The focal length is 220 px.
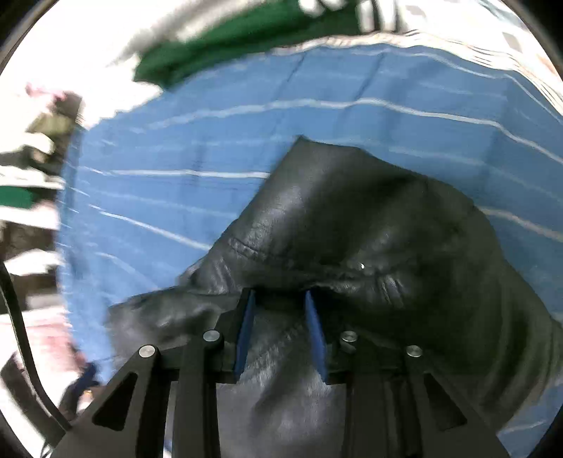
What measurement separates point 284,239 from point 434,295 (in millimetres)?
91

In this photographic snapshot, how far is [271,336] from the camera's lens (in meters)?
0.115

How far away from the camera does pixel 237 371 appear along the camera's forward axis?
6.6 centimetres

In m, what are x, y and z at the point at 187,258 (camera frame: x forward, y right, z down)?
(0.189, -0.086, 0.018)

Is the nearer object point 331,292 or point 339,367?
point 339,367

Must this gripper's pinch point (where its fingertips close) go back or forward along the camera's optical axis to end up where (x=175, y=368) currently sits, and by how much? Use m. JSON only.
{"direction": "back", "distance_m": 0.066}

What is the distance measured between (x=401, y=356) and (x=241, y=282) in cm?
9.7

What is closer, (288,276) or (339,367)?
(339,367)

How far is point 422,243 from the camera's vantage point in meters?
0.097

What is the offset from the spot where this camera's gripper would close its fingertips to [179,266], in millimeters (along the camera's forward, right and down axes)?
(64, -98, -10)

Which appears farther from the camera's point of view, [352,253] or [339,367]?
[352,253]

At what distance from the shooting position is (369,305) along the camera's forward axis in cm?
10.6

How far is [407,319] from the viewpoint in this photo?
0.097 meters

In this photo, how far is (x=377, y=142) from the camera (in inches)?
4.79

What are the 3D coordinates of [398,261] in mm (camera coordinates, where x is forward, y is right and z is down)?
(102, 63, 12)

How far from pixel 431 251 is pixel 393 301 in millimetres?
35

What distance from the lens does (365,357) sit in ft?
0.207

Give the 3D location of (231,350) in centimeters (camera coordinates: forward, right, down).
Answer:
(7.3, -1.8, 4.2)

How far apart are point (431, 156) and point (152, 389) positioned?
0.607 feet

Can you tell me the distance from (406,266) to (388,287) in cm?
1.5

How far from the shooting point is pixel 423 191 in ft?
0.321

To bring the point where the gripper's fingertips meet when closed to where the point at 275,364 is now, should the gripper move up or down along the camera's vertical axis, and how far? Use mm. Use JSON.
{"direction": "down", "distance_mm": 34}

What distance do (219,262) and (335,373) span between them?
9.9 cm

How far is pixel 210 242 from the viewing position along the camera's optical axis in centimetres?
17.7

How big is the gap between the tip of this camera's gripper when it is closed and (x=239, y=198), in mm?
83
